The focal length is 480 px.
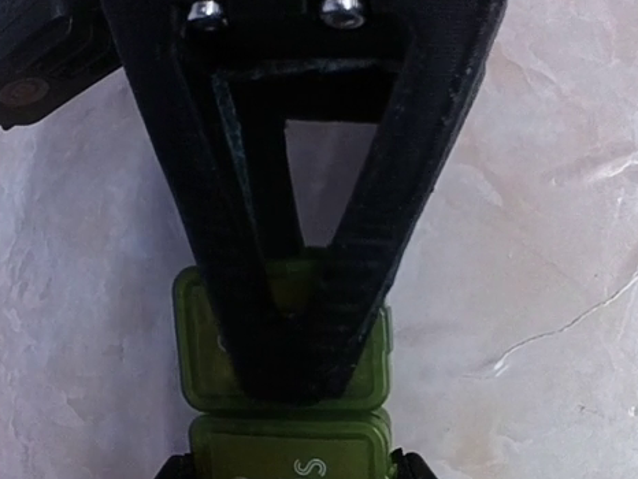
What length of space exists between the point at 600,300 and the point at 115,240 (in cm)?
18.1

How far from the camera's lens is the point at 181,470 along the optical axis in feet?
0.276

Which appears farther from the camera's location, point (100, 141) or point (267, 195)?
point (100, 141)

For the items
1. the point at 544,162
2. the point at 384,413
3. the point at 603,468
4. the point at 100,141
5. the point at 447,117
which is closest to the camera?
the point at 447,117

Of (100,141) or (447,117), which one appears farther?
(100,141)

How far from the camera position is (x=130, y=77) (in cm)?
7.2

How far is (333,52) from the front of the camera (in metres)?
0.076

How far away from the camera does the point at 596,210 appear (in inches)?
5.36

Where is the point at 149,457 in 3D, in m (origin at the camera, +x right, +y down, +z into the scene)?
(-0.062, 0.082, 0.160)

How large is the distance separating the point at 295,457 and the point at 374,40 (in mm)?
73

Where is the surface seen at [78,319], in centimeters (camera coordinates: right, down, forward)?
(-10.1, 3.4, 18.6)

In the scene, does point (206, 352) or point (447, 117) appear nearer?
point (447, 117)

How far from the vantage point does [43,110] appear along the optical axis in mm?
124

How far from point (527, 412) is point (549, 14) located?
14.0cm

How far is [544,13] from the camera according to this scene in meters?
0.156

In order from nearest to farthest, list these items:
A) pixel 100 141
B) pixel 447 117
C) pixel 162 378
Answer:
pixel 447 117
pixel 162 378
pixel 100 141

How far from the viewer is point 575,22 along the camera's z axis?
151mm

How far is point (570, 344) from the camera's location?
0.130 m

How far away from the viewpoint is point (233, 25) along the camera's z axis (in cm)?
6.8

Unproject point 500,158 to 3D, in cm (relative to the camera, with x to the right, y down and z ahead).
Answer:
(5.9, -2.6, 14.9)

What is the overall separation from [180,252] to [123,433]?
0.075 m

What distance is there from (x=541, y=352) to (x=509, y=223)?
0.041m

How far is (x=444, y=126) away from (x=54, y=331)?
0.625ft
